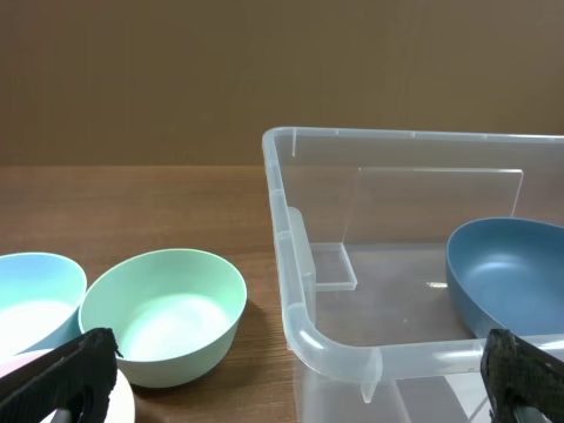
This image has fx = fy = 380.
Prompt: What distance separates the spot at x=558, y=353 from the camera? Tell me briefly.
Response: Estimated at 143 mm.

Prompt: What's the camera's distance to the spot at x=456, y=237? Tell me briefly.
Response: About 340 mm from the camera.

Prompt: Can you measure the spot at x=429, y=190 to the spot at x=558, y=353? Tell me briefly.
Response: Close to 275 mm.

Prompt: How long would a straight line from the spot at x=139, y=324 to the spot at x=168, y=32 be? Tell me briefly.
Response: roughly 380 mm

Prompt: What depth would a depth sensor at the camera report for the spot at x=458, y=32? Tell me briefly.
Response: Close to 537 mm.

